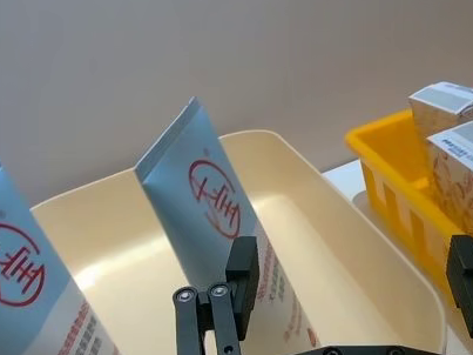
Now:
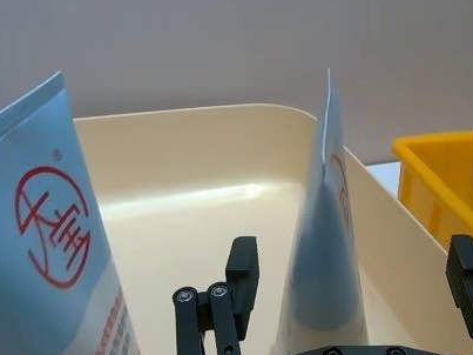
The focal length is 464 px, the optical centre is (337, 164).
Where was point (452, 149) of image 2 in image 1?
[404, 128]
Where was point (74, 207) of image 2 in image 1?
[24, 249]
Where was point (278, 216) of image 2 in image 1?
[266, 228]
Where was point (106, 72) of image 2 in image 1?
[92, 144]
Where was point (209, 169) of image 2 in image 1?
hidden
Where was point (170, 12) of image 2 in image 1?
[129, 80]
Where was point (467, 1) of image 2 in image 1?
out of view
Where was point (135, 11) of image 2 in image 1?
[100, 88]
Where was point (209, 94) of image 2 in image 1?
hidden
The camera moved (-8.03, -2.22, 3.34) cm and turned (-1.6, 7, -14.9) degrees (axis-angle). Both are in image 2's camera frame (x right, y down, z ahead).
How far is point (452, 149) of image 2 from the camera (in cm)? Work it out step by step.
Match in image 1: (404, 128)
Lens distortion: small
With the camera's turn undone = (404, 128) rotated by (1.6, -7, 14.9) degrees = (356, 127)
Disparity in x = 356 - 452 = -96 px
Pixels from centre = 356 - 337 = 19 px
Depth = (focal length * move right - pixels from centre * move ahead) / disparity = (464 * (-8.03) - 19 * 3.34) / (-96) = (-3725.92 - 63.46) / (-96) = -3789.38 / (-96) = 39.5 cm
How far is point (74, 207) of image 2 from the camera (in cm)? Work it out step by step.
Match in image 1: (24, 249)
Lens distortion: too large to triangulate
Depth ≈ 15.1 cm
